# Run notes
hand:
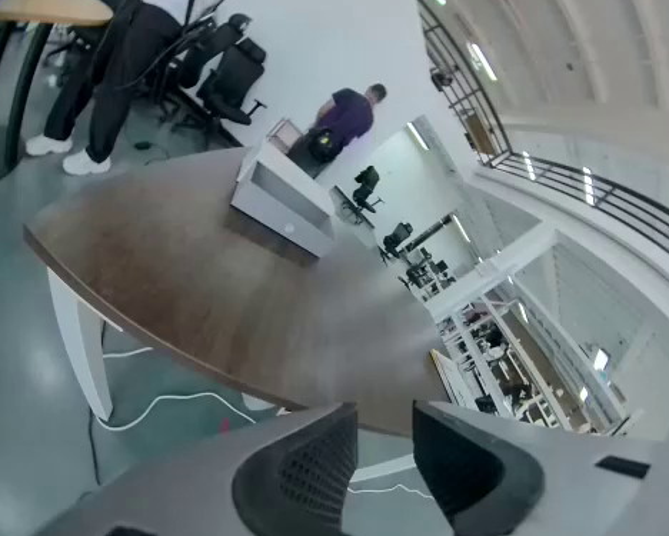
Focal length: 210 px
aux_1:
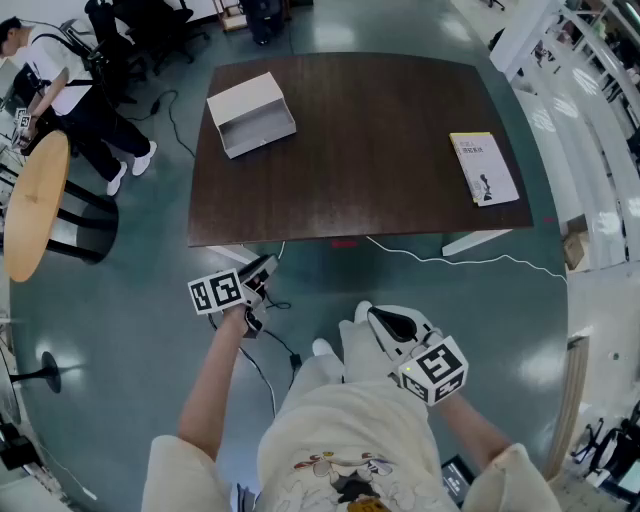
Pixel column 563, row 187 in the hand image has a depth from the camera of 2.28 m.
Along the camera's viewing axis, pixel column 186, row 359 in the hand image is 0.19 m out.
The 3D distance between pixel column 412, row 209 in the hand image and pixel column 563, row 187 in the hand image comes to 3.39 m.
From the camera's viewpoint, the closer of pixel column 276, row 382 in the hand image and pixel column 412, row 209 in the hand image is pixel column 276, row 382 in the hand image.
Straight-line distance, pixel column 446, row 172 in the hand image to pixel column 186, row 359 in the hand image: 5.83 m.
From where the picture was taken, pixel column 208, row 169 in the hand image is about 0.42 m away.
